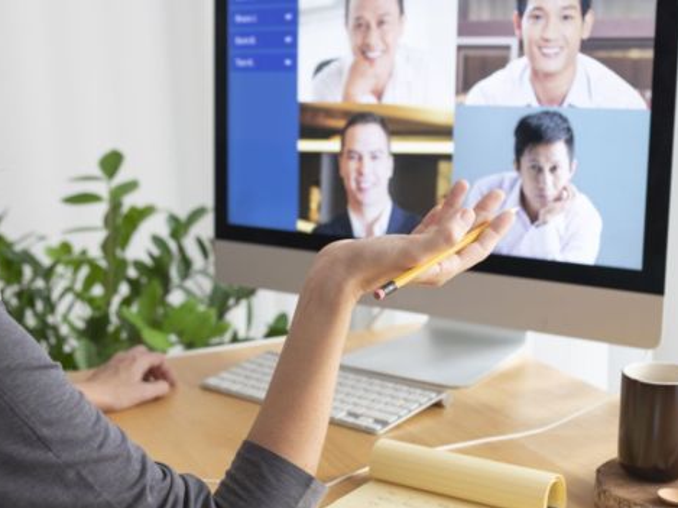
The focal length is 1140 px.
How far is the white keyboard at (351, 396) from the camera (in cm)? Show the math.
Endpoints: (201, 382), (445, 396)
Real size ≈ 26.9 cm
Size in the image = √((445 - 201)² + (396 - 382)²) = 244 px
Depth = focal length × real size / size in the image = 1140 × 26.9 / 244 = 125.7 cm
